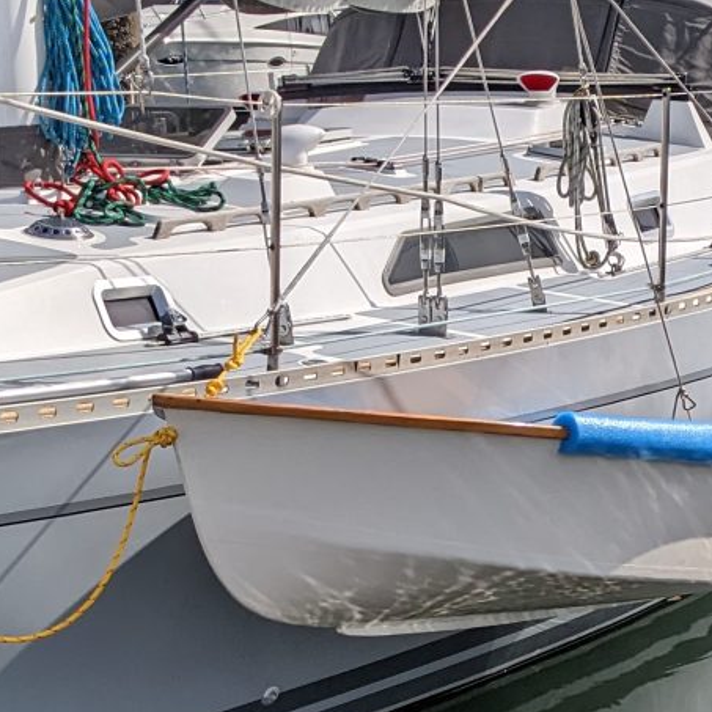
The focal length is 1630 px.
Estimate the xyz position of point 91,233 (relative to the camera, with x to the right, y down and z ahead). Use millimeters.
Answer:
(-872, -404, 5515)

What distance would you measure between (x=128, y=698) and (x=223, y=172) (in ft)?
8.02

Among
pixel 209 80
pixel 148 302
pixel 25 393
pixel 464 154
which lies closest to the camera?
pixel 25 393

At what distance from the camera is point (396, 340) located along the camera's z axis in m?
5.15

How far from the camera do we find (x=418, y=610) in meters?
4.89

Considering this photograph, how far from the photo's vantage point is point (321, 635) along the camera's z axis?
5.28 meters

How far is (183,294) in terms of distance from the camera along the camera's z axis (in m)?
5.24

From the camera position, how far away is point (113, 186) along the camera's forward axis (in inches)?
226

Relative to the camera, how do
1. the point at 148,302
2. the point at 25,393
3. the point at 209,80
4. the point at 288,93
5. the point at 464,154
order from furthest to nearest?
the point at 209,80 → the point at 288,93 → the point at 464,154 → the point at 148,302 → the point at 25,393

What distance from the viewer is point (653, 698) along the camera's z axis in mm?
6212

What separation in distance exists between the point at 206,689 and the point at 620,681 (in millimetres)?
2047

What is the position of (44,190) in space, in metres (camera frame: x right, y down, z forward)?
(-1.09, -0.58, 5.88)

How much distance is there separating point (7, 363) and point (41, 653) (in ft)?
2.74

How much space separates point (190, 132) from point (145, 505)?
10.4 ft

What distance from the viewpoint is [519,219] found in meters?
5.23

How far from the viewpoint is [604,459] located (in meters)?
4.70

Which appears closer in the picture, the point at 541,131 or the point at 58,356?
the point at 58,356

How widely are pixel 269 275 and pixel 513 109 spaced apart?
2.34 meters

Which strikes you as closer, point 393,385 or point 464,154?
point 393,385

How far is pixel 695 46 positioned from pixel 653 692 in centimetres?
325

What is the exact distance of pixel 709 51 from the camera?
7.82m

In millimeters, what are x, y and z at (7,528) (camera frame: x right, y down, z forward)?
(-926, 462, 4405)

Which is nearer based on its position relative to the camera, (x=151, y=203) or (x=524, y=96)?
(x=151, y=203)
